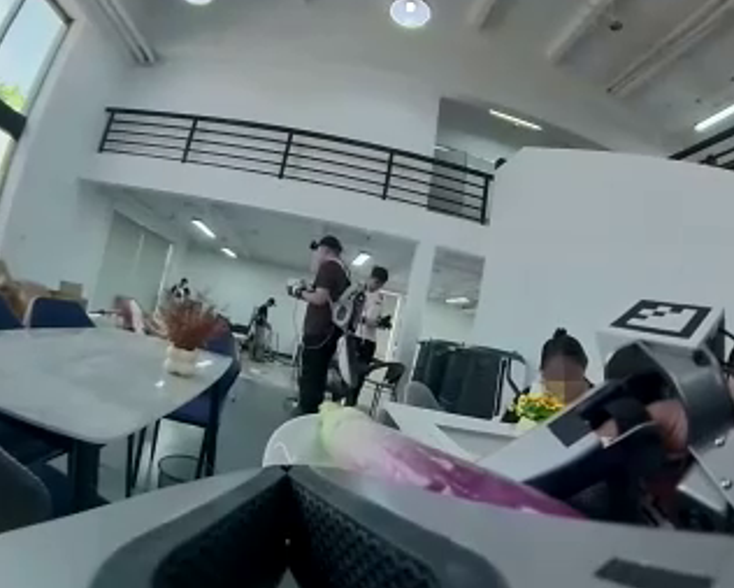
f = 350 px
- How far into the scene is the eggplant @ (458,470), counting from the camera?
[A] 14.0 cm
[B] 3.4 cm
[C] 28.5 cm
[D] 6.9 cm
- [A]
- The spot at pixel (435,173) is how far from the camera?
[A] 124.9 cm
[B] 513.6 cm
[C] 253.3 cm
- [B]
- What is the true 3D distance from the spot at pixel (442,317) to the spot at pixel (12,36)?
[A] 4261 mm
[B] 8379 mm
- [B]
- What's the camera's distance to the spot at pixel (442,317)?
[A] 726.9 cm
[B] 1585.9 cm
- [A]
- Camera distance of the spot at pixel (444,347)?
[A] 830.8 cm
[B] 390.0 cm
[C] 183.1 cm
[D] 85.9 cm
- [B]
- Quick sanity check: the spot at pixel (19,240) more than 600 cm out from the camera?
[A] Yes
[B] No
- [B]
